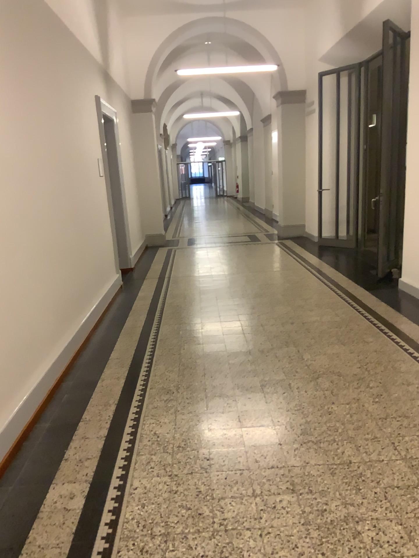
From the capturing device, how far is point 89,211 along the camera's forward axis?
497 centimetres

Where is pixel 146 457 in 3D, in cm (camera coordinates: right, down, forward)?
(-34, 101, 251)

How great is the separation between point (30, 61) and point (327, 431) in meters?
3.29

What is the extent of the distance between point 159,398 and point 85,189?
262 centimetres

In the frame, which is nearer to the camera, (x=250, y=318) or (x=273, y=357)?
(x=273, y=357)

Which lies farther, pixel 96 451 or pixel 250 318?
pixel 250 318

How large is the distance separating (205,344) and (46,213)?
5.67 feet

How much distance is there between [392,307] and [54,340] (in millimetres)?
3325

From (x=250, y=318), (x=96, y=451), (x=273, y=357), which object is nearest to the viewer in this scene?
(x=96, y=451)

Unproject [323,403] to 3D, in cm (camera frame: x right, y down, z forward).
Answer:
(74, 84, 298)

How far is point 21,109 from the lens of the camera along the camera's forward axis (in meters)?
3.14

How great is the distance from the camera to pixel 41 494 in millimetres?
2240

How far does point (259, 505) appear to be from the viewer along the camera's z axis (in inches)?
83.1

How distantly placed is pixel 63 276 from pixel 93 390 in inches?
41.7

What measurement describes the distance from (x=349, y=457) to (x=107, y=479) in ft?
4.11

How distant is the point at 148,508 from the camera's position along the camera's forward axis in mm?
2131

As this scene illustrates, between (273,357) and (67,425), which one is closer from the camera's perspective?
(67,425)

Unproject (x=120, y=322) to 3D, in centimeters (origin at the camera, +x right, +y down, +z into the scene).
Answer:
(-93, 52, 484)

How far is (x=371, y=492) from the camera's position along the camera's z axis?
215cm

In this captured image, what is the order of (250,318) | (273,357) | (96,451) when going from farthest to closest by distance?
(250,318)
(273,357)
(96,451)

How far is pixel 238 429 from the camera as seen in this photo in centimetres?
274

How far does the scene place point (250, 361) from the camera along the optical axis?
3686 millimetres

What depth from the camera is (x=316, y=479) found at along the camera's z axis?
2.26 metres
